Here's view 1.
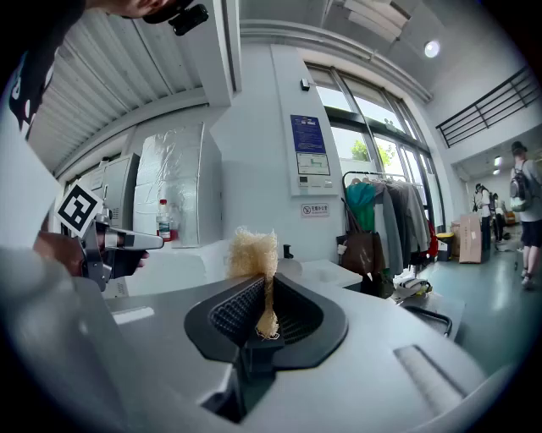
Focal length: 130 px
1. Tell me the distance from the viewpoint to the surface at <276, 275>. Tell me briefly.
It's about 10.2 cm away.
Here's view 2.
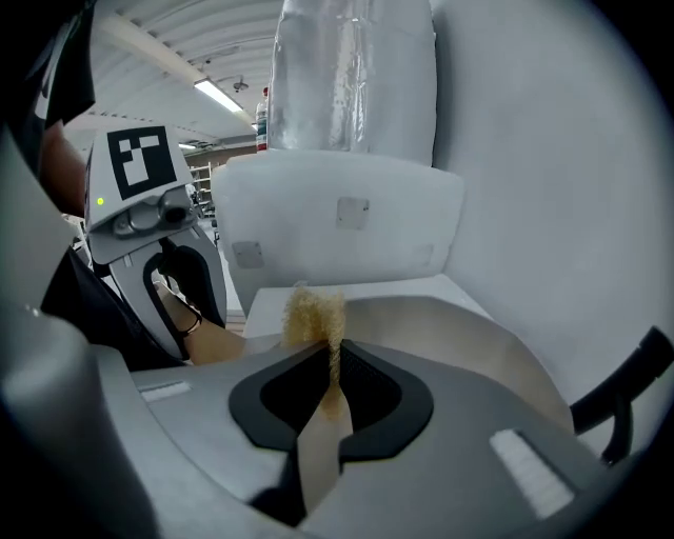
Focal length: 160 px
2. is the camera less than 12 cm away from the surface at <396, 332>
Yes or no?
no
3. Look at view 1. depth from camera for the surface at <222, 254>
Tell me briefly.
Roughly 66.3 cm.
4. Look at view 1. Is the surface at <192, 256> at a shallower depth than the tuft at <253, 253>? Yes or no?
no
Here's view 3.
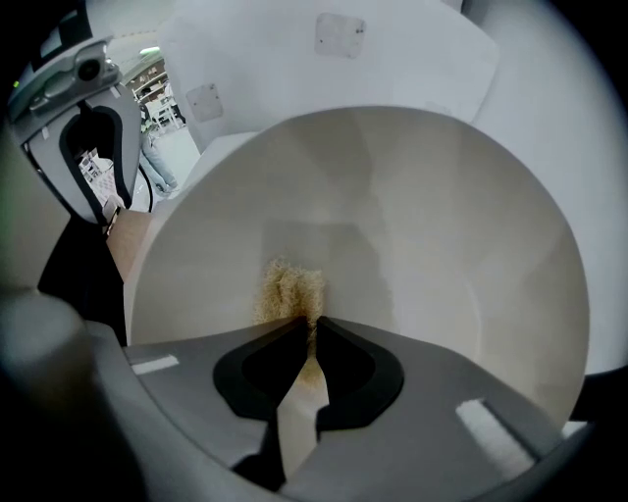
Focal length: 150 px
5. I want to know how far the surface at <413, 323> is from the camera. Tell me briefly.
Approximately 9.8 cm.
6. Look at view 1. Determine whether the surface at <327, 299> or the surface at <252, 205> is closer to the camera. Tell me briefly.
Closer: the surface at <327, 299>
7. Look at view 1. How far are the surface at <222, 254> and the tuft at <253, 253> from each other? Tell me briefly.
Just about 63.3 cm.
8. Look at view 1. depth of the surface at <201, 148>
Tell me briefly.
57.8 cm, roughly.
